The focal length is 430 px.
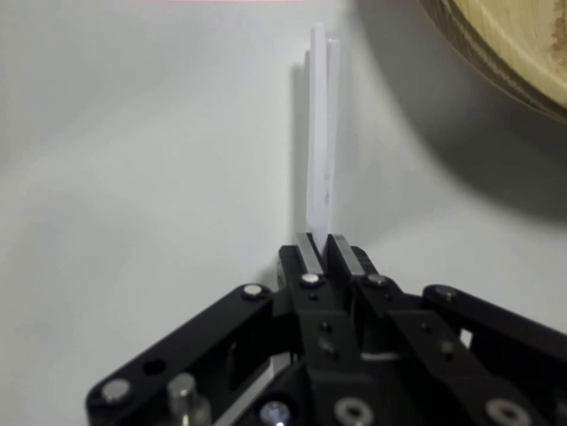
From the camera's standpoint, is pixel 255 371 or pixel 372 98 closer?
pixel 255 371

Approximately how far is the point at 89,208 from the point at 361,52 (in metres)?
0.134

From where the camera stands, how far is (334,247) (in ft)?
0.523

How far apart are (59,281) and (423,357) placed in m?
0.143

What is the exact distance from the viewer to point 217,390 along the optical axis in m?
0.103

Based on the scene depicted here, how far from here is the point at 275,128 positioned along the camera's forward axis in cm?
18.8

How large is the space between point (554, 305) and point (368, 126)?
5.80 inches

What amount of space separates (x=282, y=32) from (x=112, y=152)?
0.283 ft

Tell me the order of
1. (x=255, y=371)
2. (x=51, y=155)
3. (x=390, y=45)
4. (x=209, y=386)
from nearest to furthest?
(x=209, y=386)
(x=255, y=371)
(x=51, y=155)
(x=390, y=45)

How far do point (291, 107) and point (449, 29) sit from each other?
6.9 centimetres

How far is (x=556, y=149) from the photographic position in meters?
0.232

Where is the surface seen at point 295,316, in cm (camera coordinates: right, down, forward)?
(0.3, 2.8, 11.8)

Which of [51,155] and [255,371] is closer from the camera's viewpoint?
[255,371]

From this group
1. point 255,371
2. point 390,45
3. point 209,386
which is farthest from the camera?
point 390,45

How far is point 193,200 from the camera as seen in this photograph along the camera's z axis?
182mm

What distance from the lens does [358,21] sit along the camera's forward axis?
19.2 centimetres

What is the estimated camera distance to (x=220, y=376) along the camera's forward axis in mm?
103

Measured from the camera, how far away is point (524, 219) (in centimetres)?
23.3

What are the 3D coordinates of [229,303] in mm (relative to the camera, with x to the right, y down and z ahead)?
(-15, 24, 115)

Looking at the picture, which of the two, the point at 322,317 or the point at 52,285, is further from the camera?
the point at 52,285

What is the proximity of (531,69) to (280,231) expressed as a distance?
0.115 meters

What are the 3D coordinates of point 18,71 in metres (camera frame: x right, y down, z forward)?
(-0.100, -0.053, 0.156)

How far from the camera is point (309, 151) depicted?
0.594ft
